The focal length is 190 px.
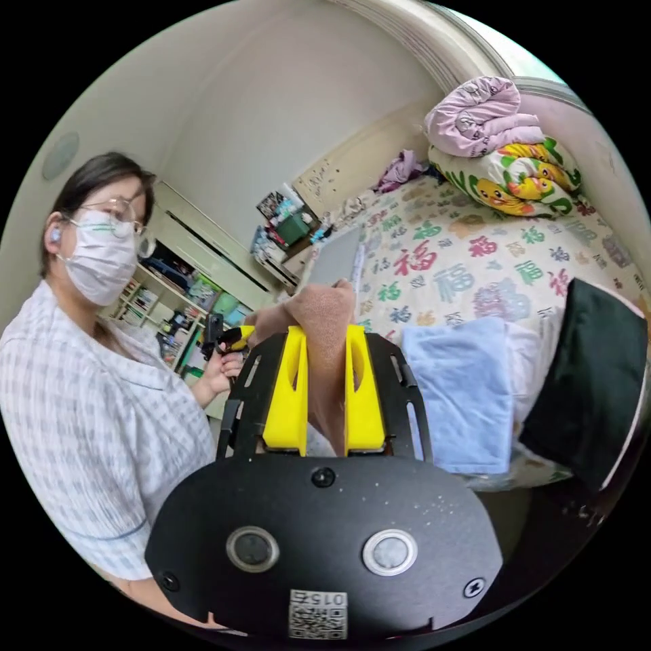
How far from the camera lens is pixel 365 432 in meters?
0.06

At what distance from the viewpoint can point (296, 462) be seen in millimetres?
48

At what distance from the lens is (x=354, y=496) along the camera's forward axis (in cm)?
4.0

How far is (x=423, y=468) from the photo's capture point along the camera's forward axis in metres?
0.04

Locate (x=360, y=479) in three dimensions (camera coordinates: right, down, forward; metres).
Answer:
(0.009, 0.042, 0.044)

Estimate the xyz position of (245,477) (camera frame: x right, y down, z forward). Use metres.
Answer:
(-0.024, 0.042, 0.043)

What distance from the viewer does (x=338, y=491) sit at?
4.1 centimetres

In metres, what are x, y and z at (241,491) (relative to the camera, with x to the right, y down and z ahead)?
(-0.024, 0.045, 0.039)

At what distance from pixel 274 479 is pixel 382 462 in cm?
3.2

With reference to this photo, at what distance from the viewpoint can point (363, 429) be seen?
0.06 metres

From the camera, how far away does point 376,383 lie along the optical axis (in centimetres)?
7.8

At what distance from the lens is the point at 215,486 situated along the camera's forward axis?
0.128ft

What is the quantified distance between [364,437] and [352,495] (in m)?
0.02

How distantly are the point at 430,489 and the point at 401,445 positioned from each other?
0.062 ft
